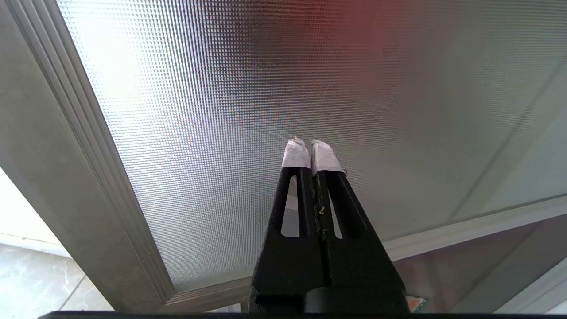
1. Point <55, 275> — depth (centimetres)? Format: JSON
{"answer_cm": 113.6}
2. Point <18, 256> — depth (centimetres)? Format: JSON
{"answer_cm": 118.1}
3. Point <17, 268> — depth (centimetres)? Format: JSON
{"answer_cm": 114.7}
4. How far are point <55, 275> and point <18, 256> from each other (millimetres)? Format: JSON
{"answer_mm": 202}
